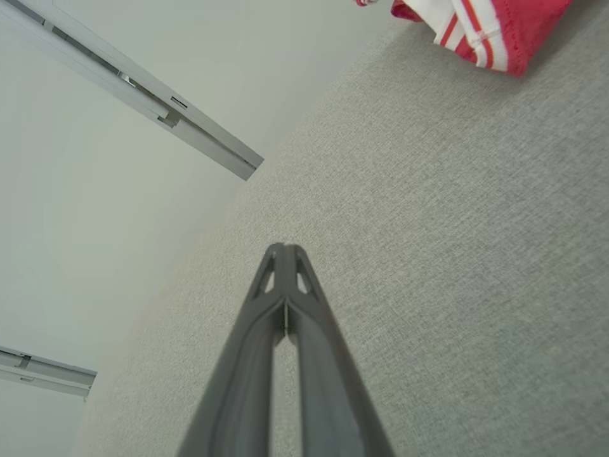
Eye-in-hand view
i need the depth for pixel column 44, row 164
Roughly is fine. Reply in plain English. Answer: The z-distance from the camera to pixel column 44, row 164 is 24 inches.
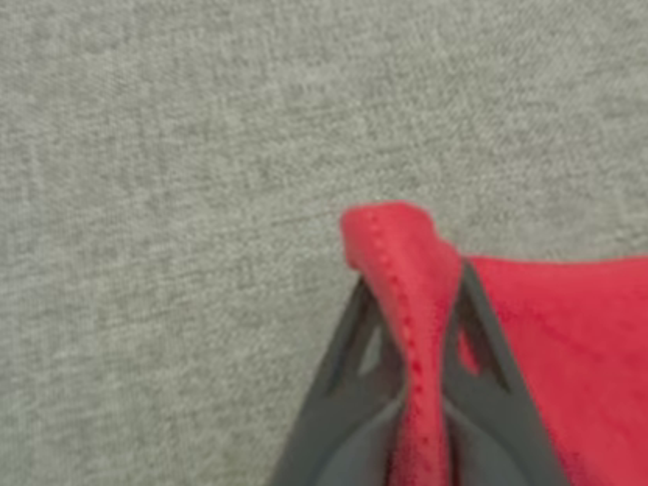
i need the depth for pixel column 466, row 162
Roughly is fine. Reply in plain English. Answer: The z-distance from the camera to pixel column 466, row 162 is 5 inches.
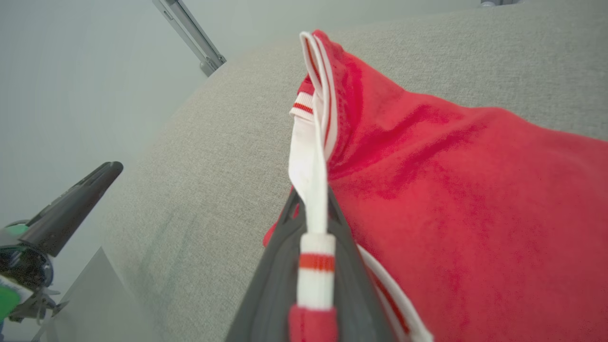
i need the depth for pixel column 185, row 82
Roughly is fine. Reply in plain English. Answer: The z-distance from the camera to pixel column 185, row 82 is 36 inches.
